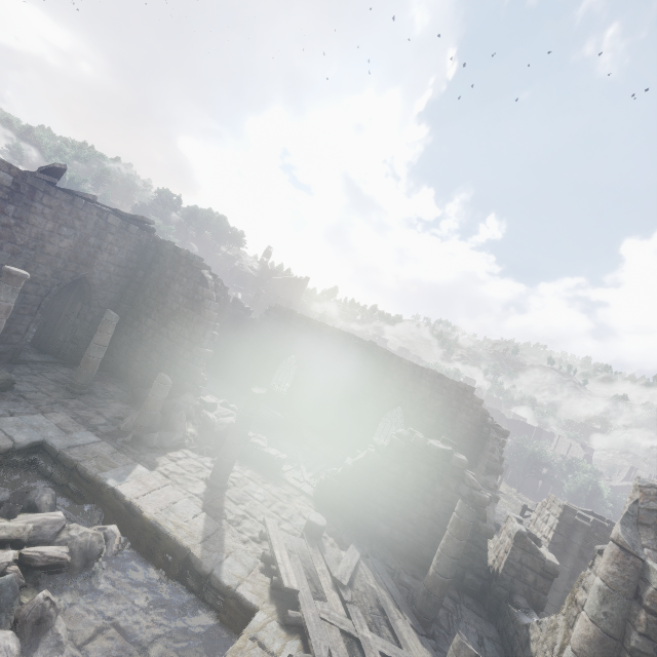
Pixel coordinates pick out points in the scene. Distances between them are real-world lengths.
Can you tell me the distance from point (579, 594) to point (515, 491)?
54.9 metres

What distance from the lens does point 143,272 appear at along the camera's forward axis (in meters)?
16.1

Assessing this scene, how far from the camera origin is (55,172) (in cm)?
1184

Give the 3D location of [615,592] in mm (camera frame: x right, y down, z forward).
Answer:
(4896, 4511, 5605)

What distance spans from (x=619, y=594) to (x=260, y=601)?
6541 millimetres

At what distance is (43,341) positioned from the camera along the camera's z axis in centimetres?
1470

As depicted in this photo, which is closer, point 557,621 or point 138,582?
point 138,582

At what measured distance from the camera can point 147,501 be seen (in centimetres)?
803

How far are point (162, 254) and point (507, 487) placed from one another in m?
59.9

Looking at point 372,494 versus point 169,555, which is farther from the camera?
point 372,494

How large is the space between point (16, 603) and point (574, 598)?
1060 centimetres

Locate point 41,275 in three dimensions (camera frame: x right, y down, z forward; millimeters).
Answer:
(-11041, -2034, 12641)

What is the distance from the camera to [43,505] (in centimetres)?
689

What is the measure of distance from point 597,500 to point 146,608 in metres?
57.2

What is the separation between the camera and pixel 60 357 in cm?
1462

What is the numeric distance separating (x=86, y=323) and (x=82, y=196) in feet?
18.4

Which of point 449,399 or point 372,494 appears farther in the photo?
point 449,399

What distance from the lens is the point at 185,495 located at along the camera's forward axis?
941cm

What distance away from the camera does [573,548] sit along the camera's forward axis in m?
16.8

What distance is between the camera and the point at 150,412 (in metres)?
11.5

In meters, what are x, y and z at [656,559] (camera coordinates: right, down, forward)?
(5.53, 3.90, 5.54)

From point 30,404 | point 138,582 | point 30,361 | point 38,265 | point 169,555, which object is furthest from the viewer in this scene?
point 30,361

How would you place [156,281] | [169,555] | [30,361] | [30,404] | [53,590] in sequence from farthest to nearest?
[156,281]
[30,361]
[30,404]
[169,555]
[53,590]
